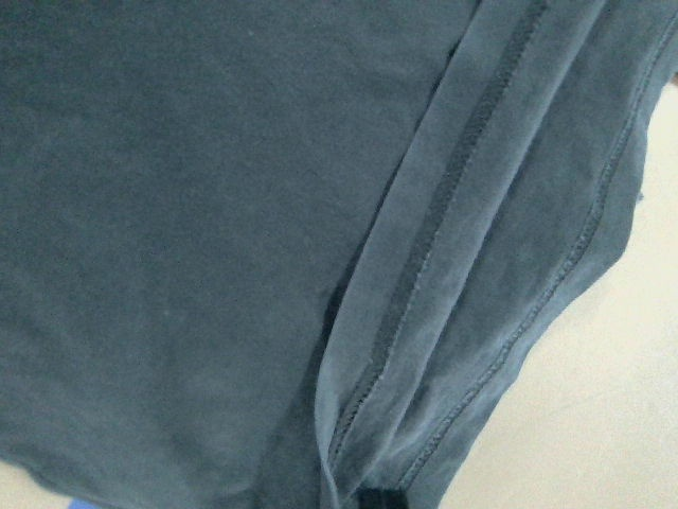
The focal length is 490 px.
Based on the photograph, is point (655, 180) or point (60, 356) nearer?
point (60, 356)

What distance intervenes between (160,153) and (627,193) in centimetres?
17.7

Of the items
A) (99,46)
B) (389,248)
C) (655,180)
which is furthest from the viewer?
(655,180)

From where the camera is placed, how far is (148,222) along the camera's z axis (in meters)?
0.154

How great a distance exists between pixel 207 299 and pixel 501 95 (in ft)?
0.411

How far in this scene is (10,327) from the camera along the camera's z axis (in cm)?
14.2

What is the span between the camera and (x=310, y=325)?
0.173 metres

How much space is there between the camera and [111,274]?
15.1cm

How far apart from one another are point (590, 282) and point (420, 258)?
2.98 inches

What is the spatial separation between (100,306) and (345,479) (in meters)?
0.107

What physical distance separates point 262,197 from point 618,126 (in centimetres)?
14.3

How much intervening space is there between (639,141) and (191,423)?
0.667ft

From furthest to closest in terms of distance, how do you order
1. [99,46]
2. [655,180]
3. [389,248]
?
[655,180]
[389,248]
[99,46]

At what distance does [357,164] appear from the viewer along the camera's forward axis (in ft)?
0.567

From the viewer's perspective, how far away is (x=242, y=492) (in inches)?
6.82

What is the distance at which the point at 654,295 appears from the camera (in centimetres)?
22.7

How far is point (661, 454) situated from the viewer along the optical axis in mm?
242

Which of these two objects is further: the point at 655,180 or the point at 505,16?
the point at 655,180

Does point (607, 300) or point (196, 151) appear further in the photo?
point (607, 300)

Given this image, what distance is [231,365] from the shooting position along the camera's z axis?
0.166m

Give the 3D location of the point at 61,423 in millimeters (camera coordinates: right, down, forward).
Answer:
(-86, 53, 151)

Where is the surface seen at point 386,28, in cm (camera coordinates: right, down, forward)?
(1.6, -7.8, 16.9)

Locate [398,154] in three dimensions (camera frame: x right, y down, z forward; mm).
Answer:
(21, -36, 177)
